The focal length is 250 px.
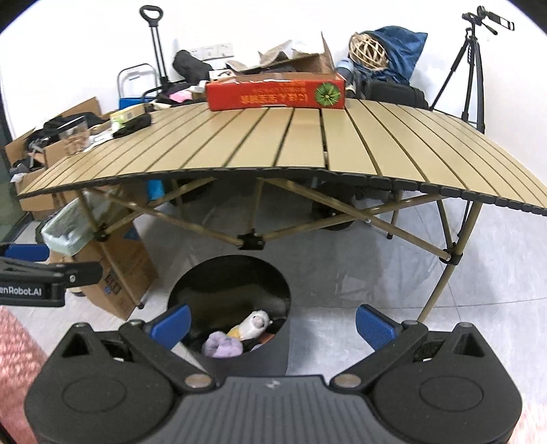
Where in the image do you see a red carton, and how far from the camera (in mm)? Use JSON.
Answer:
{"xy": [277, 92], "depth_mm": 504}

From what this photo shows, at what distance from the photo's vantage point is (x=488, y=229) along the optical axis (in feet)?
3.002

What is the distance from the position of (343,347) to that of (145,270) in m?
0.658

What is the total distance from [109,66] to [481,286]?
2.223 meters

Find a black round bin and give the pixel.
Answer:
(284, 342)

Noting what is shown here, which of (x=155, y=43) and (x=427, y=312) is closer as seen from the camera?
(x=427, y=312)

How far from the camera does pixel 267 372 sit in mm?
430

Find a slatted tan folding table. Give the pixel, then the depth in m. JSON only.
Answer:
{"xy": [308, 143], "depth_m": 0.330}

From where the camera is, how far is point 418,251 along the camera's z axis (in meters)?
0.847

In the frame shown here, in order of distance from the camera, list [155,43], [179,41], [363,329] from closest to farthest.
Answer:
[363,329] → [155,43] → [179,41]

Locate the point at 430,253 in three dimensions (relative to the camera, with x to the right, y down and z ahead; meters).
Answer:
(0.589, 0.026, 0.836)

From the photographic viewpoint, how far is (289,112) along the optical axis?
1.591 feet

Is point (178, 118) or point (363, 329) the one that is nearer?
point (363, 329)

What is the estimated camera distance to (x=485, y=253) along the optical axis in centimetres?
80.5

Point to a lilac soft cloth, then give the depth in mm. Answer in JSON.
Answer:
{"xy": [222, 345], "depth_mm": 470}

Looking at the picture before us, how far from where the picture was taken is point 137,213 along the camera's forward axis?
462 millimetres

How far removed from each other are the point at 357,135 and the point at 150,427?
41.5 centimetres

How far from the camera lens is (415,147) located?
1.081 feet

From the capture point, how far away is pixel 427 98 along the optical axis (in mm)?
1020

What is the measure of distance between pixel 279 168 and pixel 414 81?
4.211 feet

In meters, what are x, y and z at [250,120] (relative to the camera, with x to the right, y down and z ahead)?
(-0.048, -0.246, 0.450)
